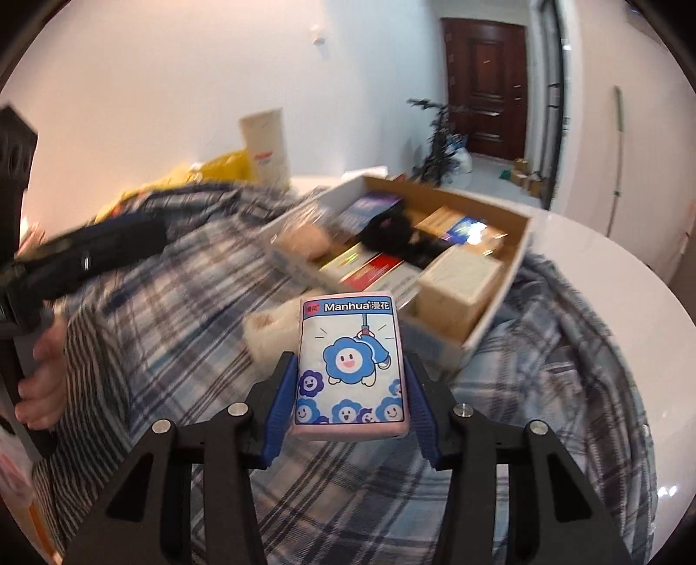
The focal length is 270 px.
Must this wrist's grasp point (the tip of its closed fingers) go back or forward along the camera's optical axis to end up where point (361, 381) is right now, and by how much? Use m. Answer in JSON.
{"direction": "back", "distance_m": 0.025}

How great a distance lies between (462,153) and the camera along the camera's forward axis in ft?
7.83

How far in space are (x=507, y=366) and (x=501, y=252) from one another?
0.489ft

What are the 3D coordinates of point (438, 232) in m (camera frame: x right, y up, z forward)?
(0.093, 0.059, 0.258)

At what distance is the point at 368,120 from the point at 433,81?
5.783ft

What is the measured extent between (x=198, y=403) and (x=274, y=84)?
114.6 centimetres

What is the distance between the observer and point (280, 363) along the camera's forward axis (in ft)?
0.34

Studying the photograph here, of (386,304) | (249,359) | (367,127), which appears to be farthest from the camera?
(367,127)

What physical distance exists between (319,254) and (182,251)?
22.5cm

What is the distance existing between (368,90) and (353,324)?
180.8cm

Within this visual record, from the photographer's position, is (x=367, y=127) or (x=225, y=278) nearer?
(x=225, y=278)

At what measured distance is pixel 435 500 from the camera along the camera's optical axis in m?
0.11

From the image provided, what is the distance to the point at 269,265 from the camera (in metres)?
0.29

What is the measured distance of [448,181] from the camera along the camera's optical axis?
7.892 ft

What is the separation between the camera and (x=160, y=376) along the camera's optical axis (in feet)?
0.62

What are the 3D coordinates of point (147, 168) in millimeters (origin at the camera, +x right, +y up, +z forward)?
(-588, 358, 562)

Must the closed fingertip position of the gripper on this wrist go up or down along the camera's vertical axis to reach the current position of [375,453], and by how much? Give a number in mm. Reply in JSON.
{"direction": "down", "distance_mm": 61}

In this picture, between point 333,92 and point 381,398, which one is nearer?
point 381,398

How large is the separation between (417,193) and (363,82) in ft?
5.06

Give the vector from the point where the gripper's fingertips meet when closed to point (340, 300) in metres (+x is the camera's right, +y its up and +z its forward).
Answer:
(-0.004, 0.032, 0.004)

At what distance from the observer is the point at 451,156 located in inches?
88.76

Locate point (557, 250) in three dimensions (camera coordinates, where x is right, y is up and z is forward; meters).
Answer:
(0.282, 0.053, 0.275)

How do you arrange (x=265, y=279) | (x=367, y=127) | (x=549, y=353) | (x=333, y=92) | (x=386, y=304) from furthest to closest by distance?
(x=367, y=127)
(x=333, y=92)
(x=265, y=279)
(x=549, y=353)
(x=386, y=304)

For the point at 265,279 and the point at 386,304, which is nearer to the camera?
the point at 386,304

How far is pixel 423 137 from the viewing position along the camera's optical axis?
244.3 cm

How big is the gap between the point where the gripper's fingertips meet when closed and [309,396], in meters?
0.03

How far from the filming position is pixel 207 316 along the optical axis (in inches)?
9.25
